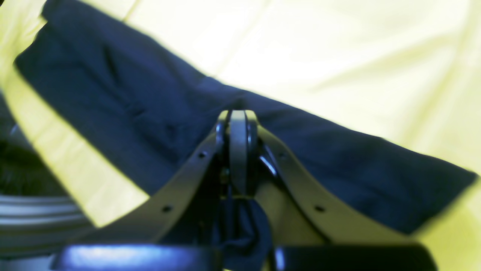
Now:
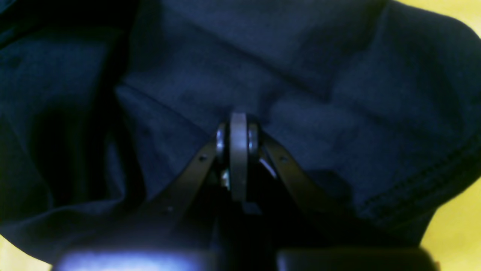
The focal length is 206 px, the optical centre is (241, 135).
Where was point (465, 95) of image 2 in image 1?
[308, 125]
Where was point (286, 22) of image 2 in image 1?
[241, 95]
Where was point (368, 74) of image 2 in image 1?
[274, 117]
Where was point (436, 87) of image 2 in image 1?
[299, 122]
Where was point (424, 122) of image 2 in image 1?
[295, 136]
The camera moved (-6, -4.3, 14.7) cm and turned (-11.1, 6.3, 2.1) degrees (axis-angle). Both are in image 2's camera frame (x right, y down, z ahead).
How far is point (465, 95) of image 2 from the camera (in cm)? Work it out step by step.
Match in image 1: (308, 125)
Lens distortion: too large to triangulate
Depth ≈ 10.1 cm
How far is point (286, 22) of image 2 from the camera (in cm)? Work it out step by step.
Match in image 1: (241, 95)
Lens distortion: small
Corrected for the turn = (241, 95) rotated by (11.1, -6.3, -2.1) degrees = (215, 51)
Shift in x = 215 − 286 = -71 px
Pixels from centre = 215 − 241 = -26 px
Depth = (focal length × move right − pixels from centre × move ahead) ÷ shift = (206 × (-6) − (-26) × 14.7) ÷ (-71) = (-1236 − (-382.2)) ÷ (-71) = -853.8 ÷ (-71) = 12.0 cm
